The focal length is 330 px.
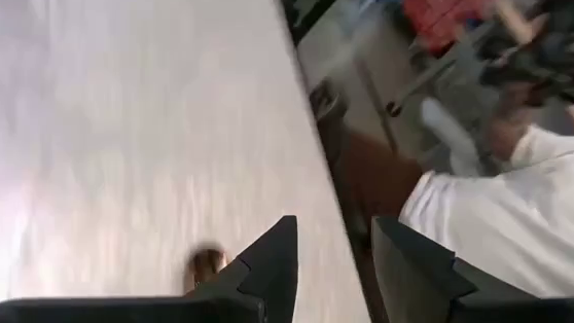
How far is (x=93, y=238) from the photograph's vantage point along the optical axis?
0.710 ft

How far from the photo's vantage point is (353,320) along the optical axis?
30.4 centimetres

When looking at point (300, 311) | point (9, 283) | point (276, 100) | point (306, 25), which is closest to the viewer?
point (9, 283)

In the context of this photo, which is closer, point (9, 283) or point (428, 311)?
point (428, 311)

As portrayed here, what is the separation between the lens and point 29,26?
0.266 m

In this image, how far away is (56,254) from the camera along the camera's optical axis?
200mm

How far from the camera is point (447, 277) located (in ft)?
0.210

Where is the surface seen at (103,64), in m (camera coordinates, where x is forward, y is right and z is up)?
(0.288, -0.153, 0.081)

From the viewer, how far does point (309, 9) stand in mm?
787

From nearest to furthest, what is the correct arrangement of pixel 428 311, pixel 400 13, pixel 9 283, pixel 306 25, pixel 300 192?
pixel 428 311 < pixel 9 283 < pixel 300 192 < pixel 306 25 < pixel 400 13

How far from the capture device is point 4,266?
185 mm

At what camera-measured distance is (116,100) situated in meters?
0.279

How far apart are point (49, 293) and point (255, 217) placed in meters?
0.154

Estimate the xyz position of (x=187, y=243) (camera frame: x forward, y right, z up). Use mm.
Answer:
(251, -74, -61)

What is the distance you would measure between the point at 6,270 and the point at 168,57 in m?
0.224

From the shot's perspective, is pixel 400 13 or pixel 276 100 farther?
pixel 400 13

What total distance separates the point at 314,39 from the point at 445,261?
2.374 m

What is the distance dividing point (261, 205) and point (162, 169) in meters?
0.093

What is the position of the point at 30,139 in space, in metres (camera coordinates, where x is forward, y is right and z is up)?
(0.225, -0.167, 0.014)

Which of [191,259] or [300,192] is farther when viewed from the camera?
[300,192]

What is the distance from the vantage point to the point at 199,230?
261 millimetres

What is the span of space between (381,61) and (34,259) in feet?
9.580

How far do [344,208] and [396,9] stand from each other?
3.771m
